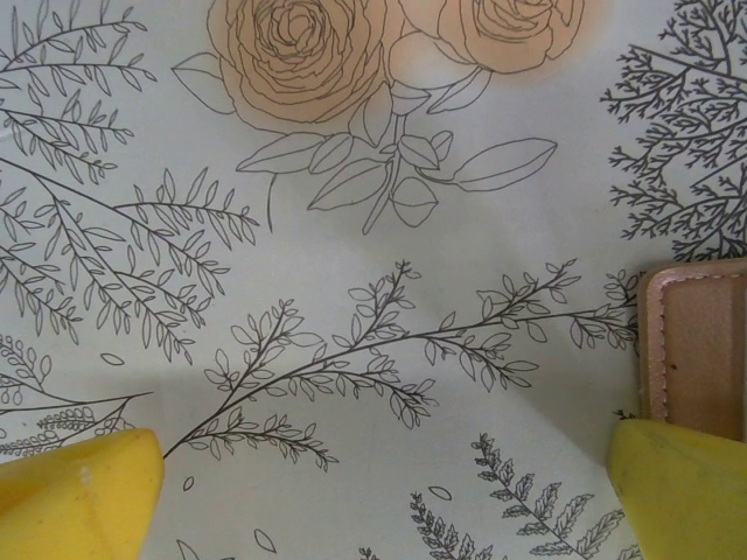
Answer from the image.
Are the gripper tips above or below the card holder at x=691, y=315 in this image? The gripper tips appear below the card holder at x=691, y=315 in the image.
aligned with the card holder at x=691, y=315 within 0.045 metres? no
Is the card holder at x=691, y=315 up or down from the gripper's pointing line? Go up.
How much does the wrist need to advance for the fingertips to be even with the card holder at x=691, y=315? Still 0.006 metres.
